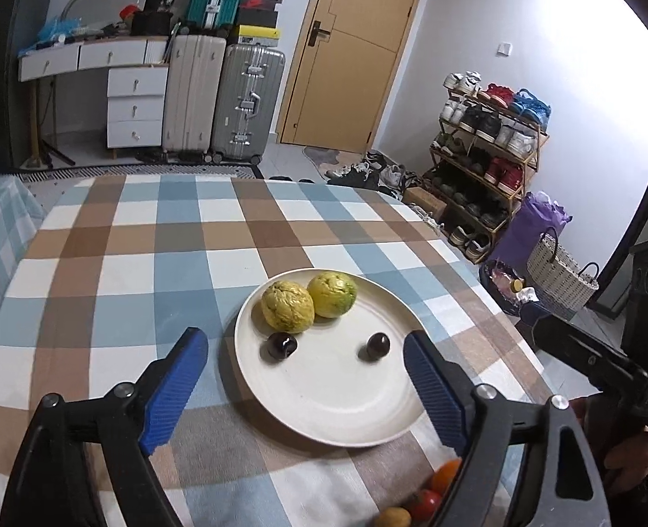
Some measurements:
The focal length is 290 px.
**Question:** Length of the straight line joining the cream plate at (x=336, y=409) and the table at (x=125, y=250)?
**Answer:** 292mm

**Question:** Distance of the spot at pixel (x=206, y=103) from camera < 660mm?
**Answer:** nope

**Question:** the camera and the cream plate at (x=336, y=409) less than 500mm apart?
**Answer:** yep

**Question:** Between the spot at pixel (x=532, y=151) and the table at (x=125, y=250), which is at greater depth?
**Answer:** the spot at pixel (x=532, y=151)

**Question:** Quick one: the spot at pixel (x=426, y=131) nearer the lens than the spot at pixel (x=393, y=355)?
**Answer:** nope

